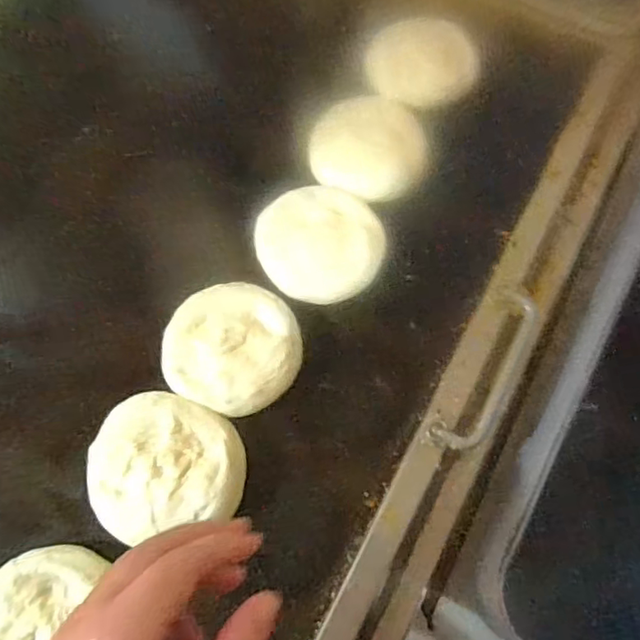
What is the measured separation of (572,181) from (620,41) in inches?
6.68

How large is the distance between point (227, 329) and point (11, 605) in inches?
8.72

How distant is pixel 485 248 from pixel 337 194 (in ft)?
0.428

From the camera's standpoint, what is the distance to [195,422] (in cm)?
40.5

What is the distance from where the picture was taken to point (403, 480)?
0.381 m

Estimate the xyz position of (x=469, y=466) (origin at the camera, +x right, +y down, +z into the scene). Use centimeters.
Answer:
(10.8, 10.5, 39.4)

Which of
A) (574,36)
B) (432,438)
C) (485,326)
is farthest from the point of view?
(574,36)

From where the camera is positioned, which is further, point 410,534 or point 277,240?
point 277,240

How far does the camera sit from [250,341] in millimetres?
418

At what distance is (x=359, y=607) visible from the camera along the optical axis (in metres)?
0.361

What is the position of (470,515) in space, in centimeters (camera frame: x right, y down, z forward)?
(12.3, 15.8, 44.5)

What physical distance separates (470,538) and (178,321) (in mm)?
284

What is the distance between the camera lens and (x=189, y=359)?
42.0cm

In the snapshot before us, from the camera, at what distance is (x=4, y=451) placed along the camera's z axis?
0.515 meters

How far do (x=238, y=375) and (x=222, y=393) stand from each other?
0.017 metres

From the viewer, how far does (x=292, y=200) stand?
0.456 meters

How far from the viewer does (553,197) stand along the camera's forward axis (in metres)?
0.452

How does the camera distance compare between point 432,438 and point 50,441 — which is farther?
point 50,441

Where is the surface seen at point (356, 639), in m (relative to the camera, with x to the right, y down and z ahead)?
(0.024, 0.204, 0.356)

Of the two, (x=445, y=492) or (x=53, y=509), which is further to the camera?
(x=53, y=509)

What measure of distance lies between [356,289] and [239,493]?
0.173m

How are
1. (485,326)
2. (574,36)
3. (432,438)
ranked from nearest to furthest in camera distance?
(432,438)
(485,326)
(574,36)

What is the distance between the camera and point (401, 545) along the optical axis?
14.76 inches
